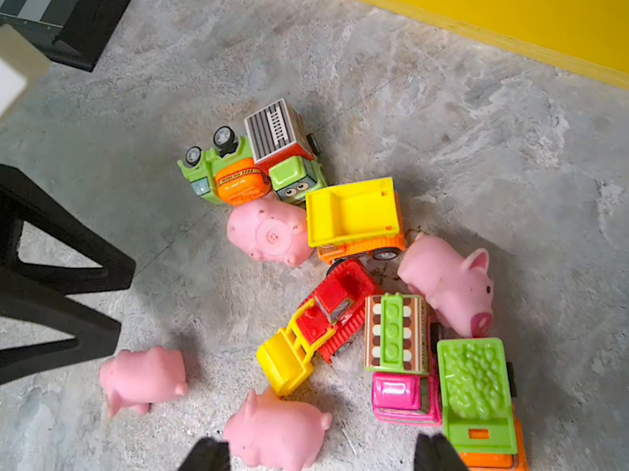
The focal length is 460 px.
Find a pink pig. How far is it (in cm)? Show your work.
Position in the image: (452, 281)
Edges: (398, 273), (492, 297)
Apparent span = √((492 - 398)² + (297 - 273)²) = 97 px
Actual span ≈ 3.8 cm
Distance = focal length × actual span / apparent span = 460 × 3.8 / 97 = 18.0 cm
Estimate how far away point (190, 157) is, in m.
0.267
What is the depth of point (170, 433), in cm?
24.8
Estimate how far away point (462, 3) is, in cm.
24.7
